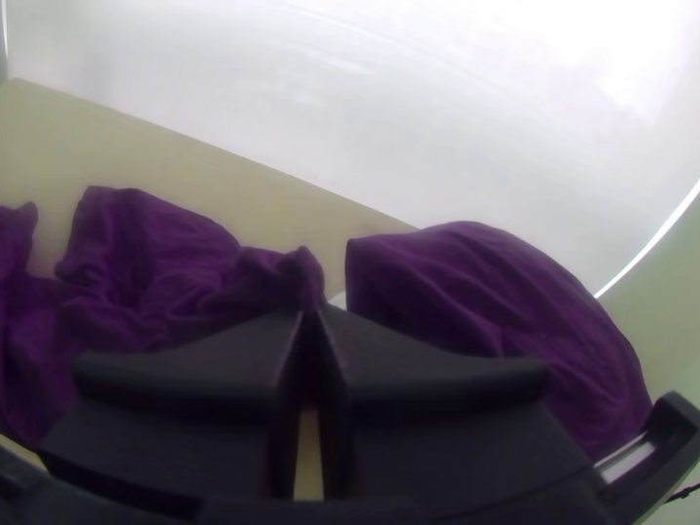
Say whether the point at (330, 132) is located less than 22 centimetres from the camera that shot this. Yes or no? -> no
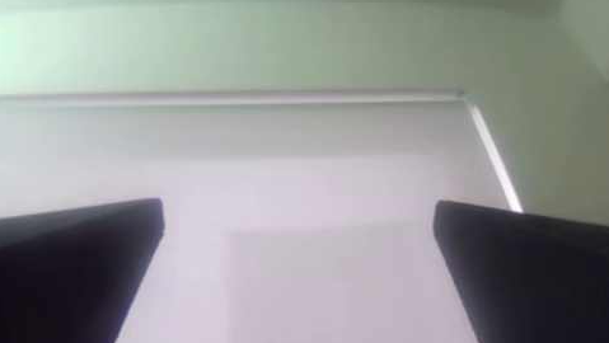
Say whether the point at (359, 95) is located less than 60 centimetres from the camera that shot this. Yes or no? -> no
